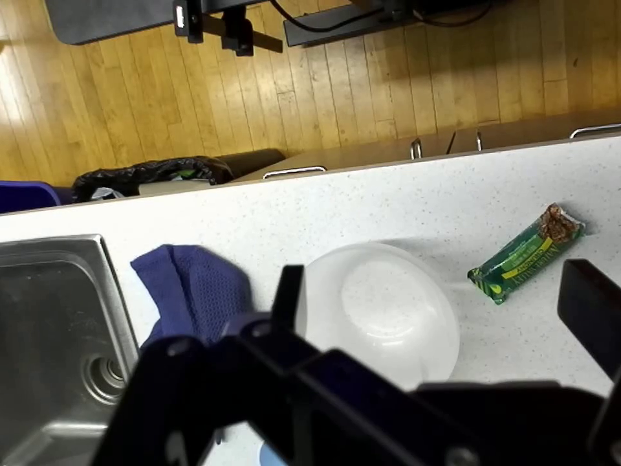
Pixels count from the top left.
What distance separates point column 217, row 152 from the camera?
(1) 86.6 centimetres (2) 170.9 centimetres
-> (2)
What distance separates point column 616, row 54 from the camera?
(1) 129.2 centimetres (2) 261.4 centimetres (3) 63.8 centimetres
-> (1)
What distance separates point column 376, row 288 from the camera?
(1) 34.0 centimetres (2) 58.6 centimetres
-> (2)
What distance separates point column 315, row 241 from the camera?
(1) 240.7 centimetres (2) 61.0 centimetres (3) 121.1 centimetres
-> (2)
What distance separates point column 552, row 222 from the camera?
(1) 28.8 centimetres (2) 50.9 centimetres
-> (2)
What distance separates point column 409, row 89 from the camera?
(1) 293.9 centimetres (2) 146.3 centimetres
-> (2)
